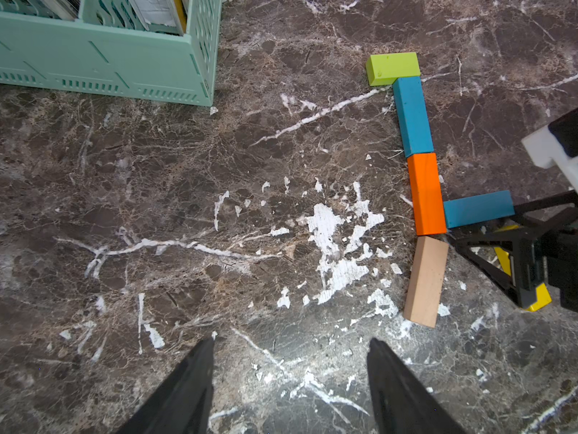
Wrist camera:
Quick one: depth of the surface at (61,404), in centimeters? ~23 centimeters
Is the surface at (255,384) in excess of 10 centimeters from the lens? Yep
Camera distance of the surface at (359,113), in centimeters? ~30 centimeters
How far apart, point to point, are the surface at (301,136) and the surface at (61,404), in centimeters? ~35 centimeters
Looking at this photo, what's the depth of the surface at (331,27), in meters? ~0.31 meters
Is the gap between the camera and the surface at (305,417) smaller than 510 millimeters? Yep
